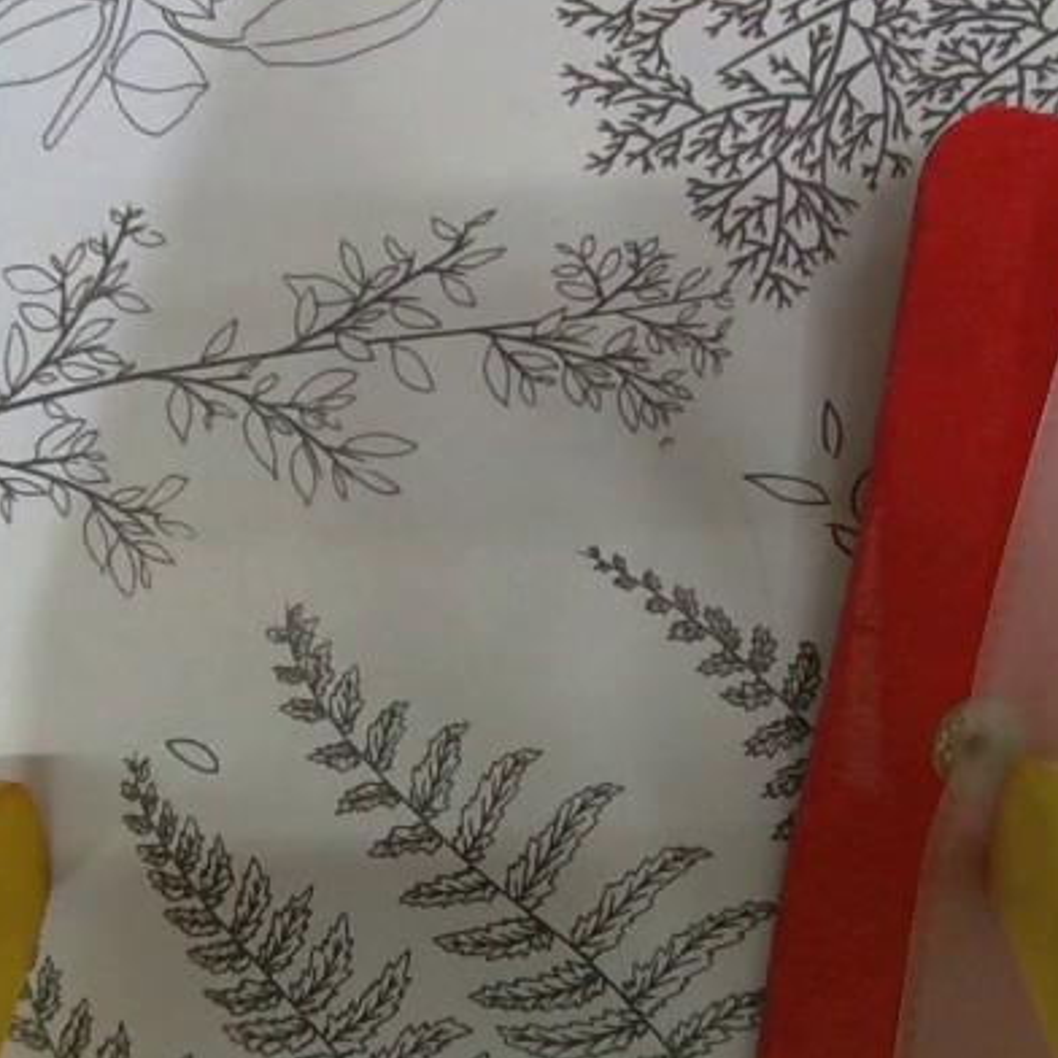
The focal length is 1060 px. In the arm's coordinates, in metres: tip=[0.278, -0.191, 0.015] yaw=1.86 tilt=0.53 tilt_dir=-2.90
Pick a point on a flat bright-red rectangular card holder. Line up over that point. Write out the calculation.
Flat bright-red rectangular card holder: at (878, 603)
Spot straight below the gripper: (514, 817)
Gap right in the picture ≈ 0.032 m
Gap up in the picture ≈ 0.020 m
Picture right, in the arm's axes = (cos(yaw), sin(yaw)) = (cos(1.86), sin(1.86)) = (-0.285, 0.958)
Picture up, in the arm's axes = (-sin(yaw), cos(yaw)) = (-0.958, -0.285)
Move = gap right * picture right + gap up * picture up = 0.032 * (-0.285, 0.958) + 0.020 * (-0.958, -0.285) = (-0.028, 0.025) m
Target = tip + move = (0.278, -0.191) + (-0.028, 0.025) = (0.250, -0.166) m
Length of the move = sqrt((-0.028)^2 + 0.025^2) = 0.038 m
Already lined up (within 0.02 m)? 0.038 >= 0.02, so no
